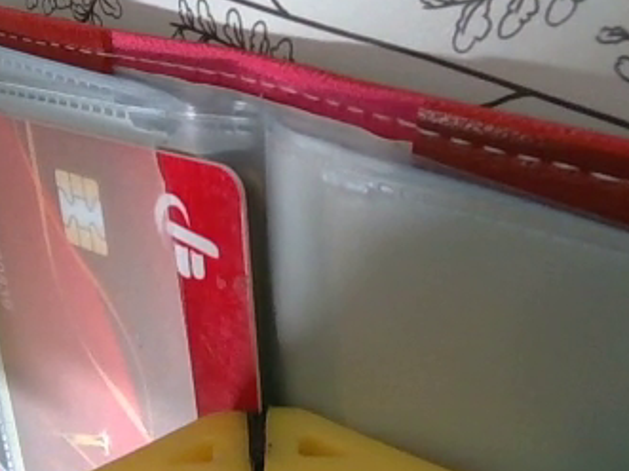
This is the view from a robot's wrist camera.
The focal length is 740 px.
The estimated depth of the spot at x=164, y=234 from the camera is 4 inches.
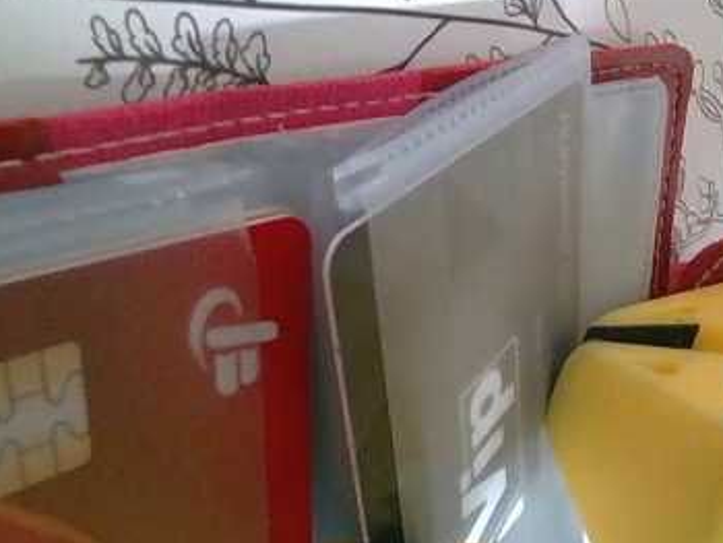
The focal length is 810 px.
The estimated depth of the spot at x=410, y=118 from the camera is 3 inches.
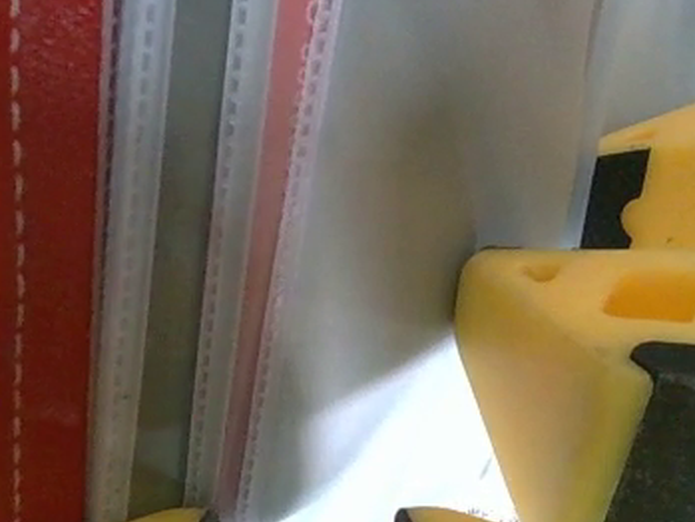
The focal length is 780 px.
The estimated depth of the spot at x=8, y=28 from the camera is 2 inches.
